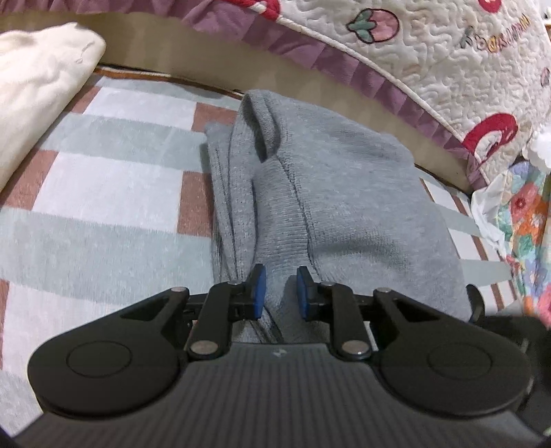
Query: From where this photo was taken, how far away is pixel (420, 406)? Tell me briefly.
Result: Roughly 1.5 inches.
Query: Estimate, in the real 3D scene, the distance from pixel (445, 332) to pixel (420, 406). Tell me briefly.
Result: About 1.2 inches, straight-line.
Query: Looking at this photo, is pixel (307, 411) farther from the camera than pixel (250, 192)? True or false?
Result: false
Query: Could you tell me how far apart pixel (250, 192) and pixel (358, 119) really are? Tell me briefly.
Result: 13.0 inches
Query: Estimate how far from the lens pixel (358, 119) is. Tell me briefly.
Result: Maybe 16.7 inches.
